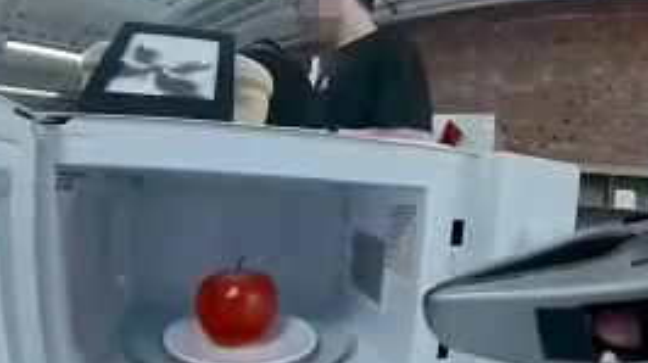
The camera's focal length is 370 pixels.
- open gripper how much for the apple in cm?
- 7.6 cm
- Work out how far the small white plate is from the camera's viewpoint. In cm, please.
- 35.4 cm
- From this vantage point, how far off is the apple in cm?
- 31.8 cm
